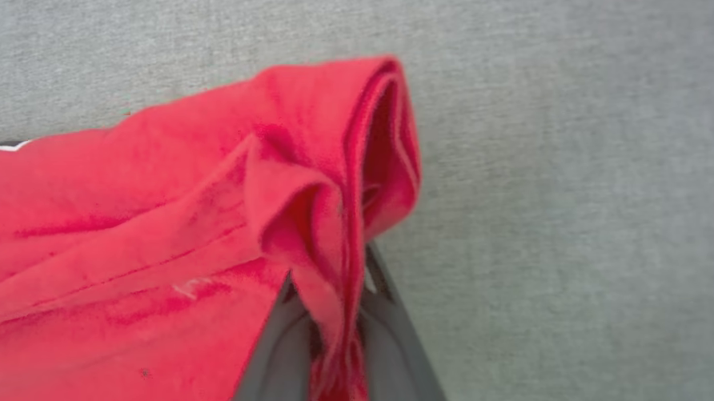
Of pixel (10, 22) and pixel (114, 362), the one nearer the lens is pixel (114, 362).
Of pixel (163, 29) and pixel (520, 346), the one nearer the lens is pixel (520, 346).
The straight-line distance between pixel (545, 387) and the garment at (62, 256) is nineteen centimetres.
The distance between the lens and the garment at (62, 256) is fourteen centimetres.
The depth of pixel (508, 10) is fifteen centimetres.
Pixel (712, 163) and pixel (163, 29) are twenty-one centimetres apart.
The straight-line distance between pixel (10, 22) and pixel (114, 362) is seventeen centimetres.
